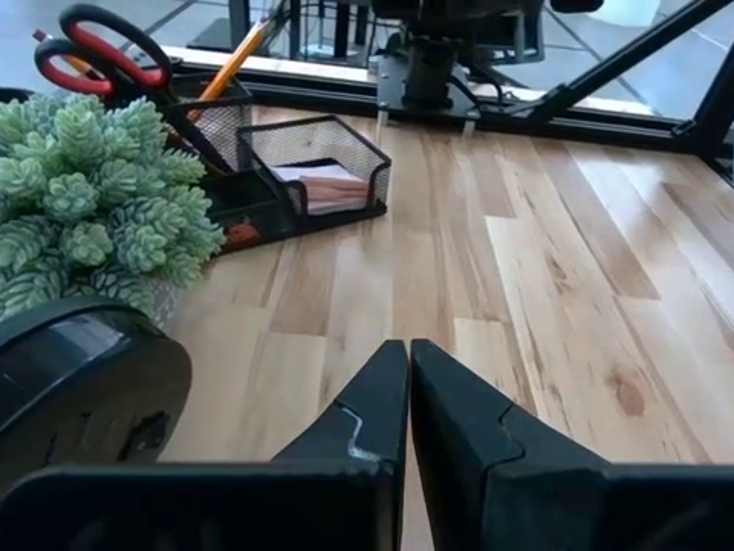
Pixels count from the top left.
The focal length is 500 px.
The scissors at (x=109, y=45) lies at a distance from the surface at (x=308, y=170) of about 0.199 m.
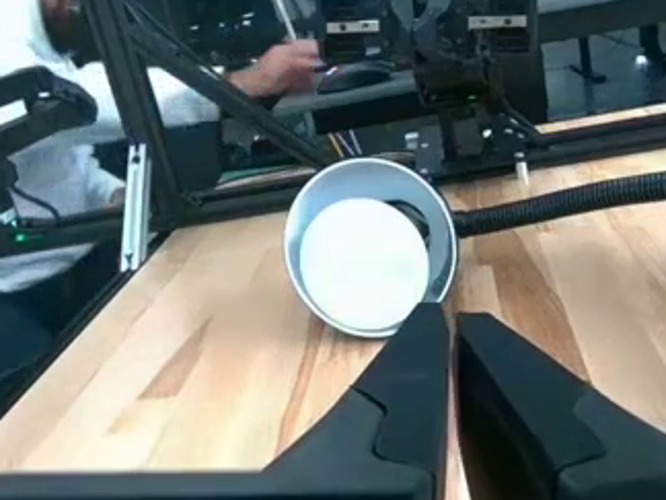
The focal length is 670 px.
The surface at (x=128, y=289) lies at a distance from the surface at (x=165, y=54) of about 0.255 m.
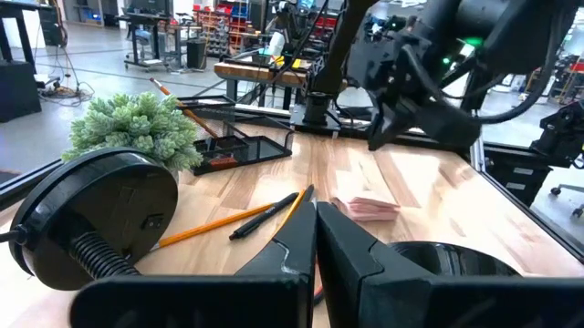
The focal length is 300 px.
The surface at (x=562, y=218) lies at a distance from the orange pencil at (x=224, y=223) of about 3.215 m.
